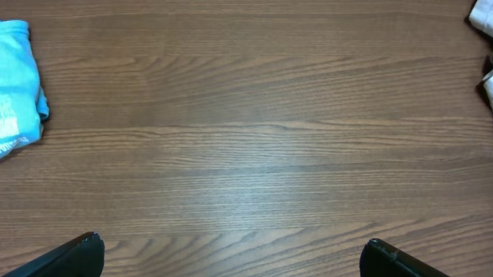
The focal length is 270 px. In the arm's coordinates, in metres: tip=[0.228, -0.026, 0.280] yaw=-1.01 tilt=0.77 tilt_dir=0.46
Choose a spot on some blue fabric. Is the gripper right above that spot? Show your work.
Blue fabric: pixel (7, 109)
Where the gripper would land: (211, 240)
Error right in the picture ≈ -0.271 m
Error up in the picture ≈ 0.157 m
Picture right, in the arm's axes = (cos(yaw), sin(yaw)) = (cos(-1.01), sin(-1.01)) = (0.532, -0.847)
Picture up, in the arm's axes = (-sin(yaw), cos(yaw)) = (0.847, 0.532)
Move = error right × picture right + error up × picture up = -0.271 × (0.532, -0.847) + 0.157 × (0.847, 0.532) = (-0.011, 0.313) m
Goal = tip + move = (0.228, -0.026) + (-0.011, 0.313) = (0.217, 0.287) m
Length of the move = √((-0.011)² + 0.313²) = 0.313 m
Lined up (within 0.02 m)? 0.313 ≥ 0.02, so no
